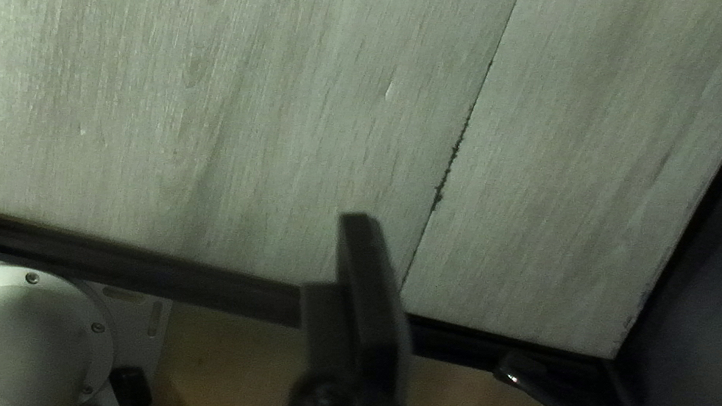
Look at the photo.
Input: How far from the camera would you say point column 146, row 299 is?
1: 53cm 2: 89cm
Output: 1
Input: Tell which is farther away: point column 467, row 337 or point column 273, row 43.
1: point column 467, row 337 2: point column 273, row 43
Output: 1
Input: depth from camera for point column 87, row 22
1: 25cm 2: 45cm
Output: 2
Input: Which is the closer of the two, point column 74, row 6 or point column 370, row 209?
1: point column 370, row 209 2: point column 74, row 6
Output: 2
